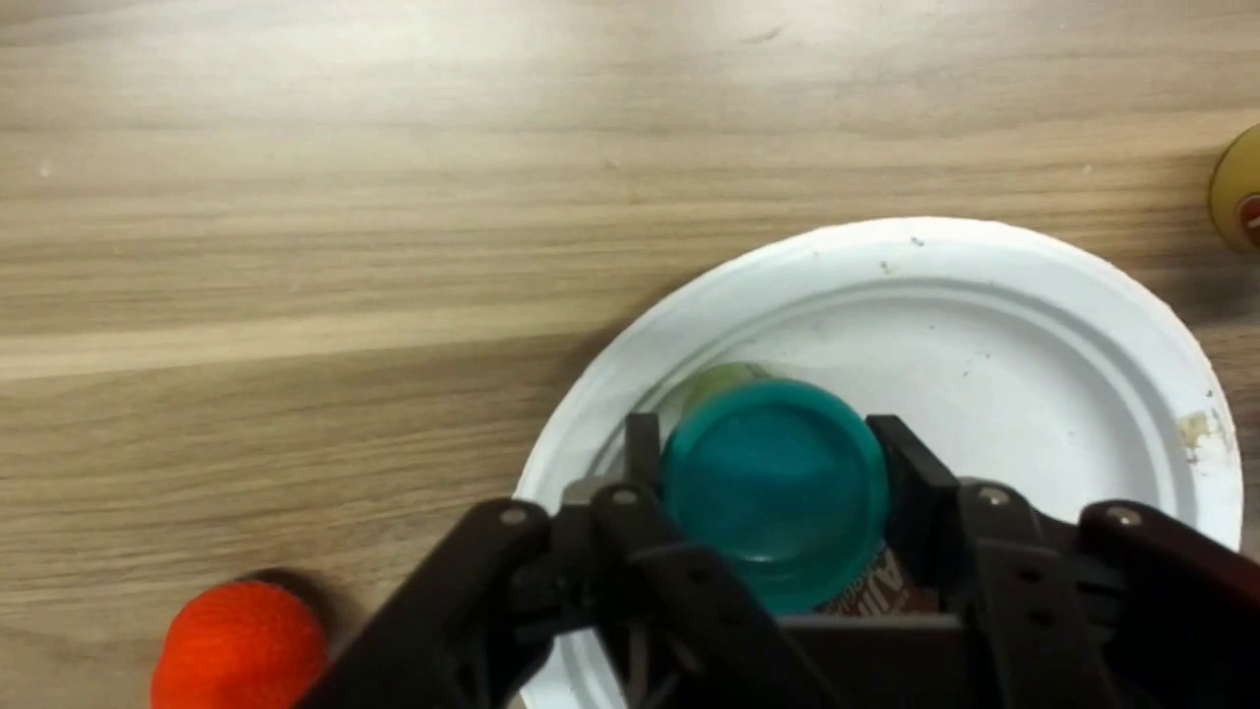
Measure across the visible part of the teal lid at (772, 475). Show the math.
Real size ~ 5.1 cm
Edge pixels: (697, 407), (870, 563)
Size in pixels = sqrt((870 - 697)**2 + (563 - 407)**2) = 233 px
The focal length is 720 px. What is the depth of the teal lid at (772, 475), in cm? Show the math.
Distance from the camera = focal length * real size / size in pixels = 720 * 5.1 / 233 = 15.8 cm
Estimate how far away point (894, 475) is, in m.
0.150
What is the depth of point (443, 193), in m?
0.197
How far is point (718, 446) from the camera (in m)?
0.162
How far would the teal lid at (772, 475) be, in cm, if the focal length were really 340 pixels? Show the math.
Distance from the camera = focal length * real size / size in pixels = 340 * 5.1 / 233 = 7.4 cm
